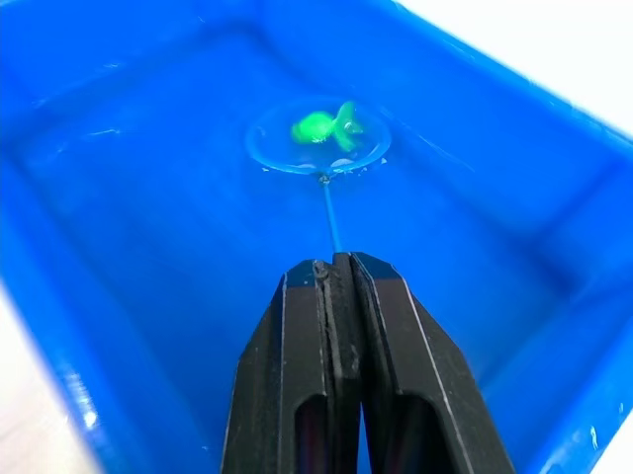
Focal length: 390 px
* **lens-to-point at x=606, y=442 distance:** 0.091 m
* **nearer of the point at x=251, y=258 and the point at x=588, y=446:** the point at x=588, y=446
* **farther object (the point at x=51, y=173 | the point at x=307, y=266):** the point at x=51, y=173
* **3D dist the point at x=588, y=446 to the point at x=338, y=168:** 0.139 m
